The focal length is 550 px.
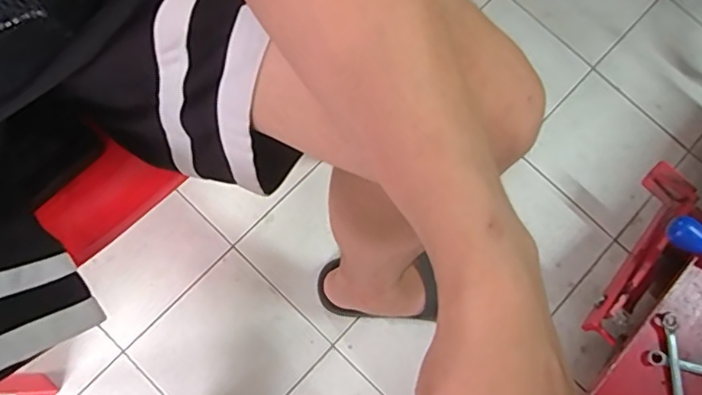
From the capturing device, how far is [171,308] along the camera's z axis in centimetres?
77.5

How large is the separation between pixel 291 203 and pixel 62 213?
1.382ft

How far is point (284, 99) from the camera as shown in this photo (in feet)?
1.022

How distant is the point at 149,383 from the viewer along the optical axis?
0.741 m

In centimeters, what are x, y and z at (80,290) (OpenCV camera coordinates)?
(-19.1, 6.6, 40.2)

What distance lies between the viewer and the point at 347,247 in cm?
51.9

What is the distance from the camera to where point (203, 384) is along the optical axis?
742 millimetres

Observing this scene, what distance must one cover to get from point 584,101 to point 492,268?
2.354ft

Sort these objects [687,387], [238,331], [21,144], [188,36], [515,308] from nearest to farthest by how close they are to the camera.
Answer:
1. [515,308]
2. [188,36]
3. [21,144]
4. [687,387]
5. [238,331]

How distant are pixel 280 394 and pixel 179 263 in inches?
9.12

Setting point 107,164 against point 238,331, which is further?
point 238,331

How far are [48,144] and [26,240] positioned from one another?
7.1 centimetres

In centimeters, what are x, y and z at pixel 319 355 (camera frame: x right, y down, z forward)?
(-4.2, 21.6, 75.2)

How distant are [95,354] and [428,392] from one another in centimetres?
65.0

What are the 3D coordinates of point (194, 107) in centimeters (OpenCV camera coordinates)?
(-9.5, -5.5, 34.4)

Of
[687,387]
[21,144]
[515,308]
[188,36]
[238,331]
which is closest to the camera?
[515,308]

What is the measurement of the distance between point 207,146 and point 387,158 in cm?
17.6

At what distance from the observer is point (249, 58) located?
303 mm

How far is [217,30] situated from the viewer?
11.84 inches

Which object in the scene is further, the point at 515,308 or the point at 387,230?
the point at 387,230

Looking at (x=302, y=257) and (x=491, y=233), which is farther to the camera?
(x=302, y=257)

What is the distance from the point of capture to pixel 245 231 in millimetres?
795

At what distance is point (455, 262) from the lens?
0.729 ft
